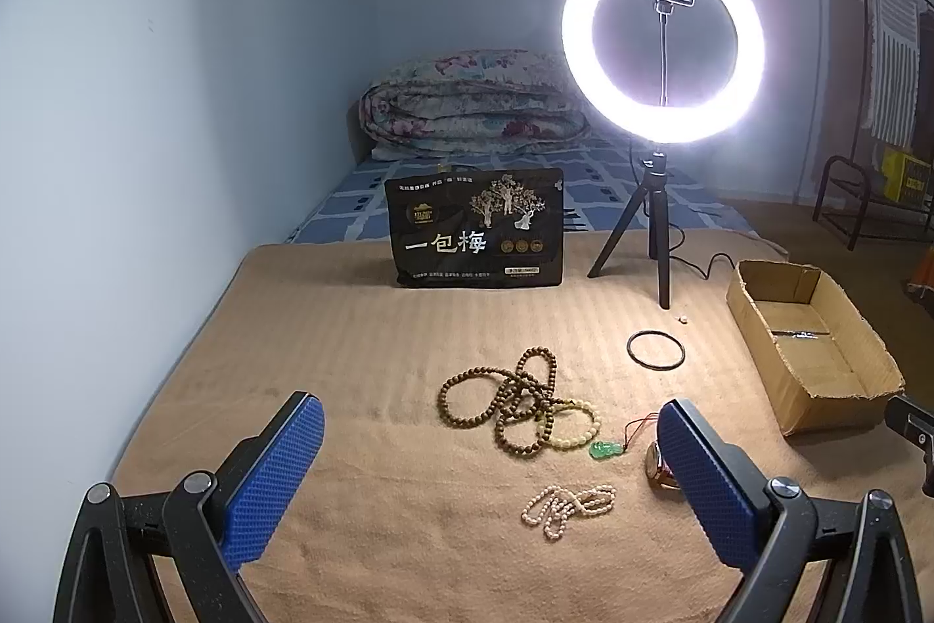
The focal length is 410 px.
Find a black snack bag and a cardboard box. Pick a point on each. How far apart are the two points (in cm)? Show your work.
Black snack bag: at (460, 229), depth ≈ 55.2 cm
Cardboard box: at (822, 347), depth ≈ 39.8 cm
Gap across the image ≈ 51.0 cm
Depth gap = 55.2 - 39.8 = 15.4 cm
Straight-line distance = √(gap across the image² + depth gap²) = √(51.0² + 15.4²) = 53.3 cm
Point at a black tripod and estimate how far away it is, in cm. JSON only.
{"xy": [654, 184], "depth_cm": 49.3}
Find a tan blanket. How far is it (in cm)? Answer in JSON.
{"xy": [402, 552], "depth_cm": 25.6}
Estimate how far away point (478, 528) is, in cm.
27.4
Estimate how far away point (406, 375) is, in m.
0.423
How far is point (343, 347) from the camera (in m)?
0.461
